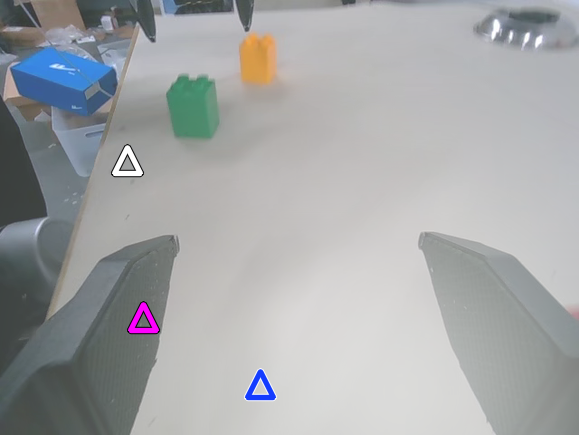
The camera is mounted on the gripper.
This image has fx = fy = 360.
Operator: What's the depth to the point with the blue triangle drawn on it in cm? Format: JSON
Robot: {"value_cm": 14.8}
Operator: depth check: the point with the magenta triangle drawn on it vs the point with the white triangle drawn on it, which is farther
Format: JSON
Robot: {"value": "point with the white triangle drawn on it"}
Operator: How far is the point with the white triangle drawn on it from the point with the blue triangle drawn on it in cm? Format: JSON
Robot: {"value_cm": 21.1}
